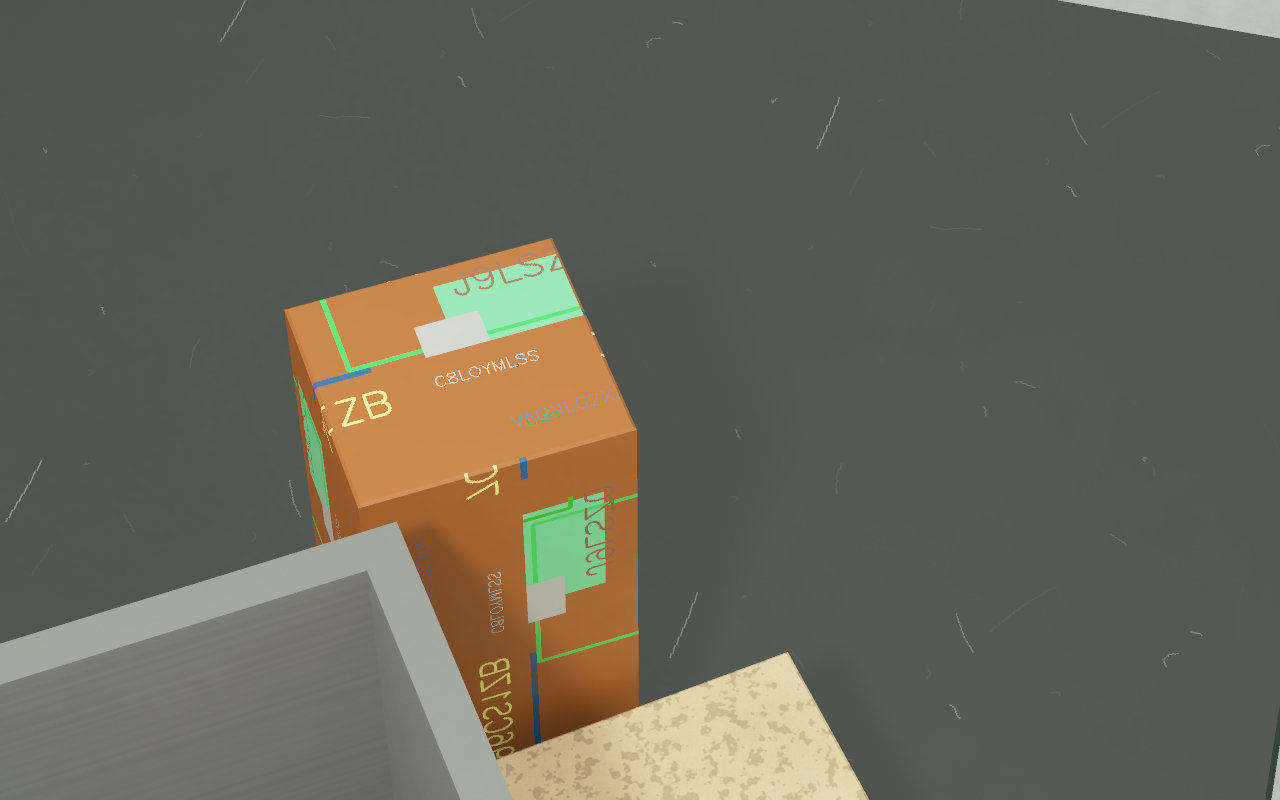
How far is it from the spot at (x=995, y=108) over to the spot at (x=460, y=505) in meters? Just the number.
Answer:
0.399
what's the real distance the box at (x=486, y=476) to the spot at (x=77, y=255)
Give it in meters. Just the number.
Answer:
0.347
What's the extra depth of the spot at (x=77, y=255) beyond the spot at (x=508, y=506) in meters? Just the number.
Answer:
0.292
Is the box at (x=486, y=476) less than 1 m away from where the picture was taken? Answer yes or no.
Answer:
Yes
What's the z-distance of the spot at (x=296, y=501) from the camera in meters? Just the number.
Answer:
1.068
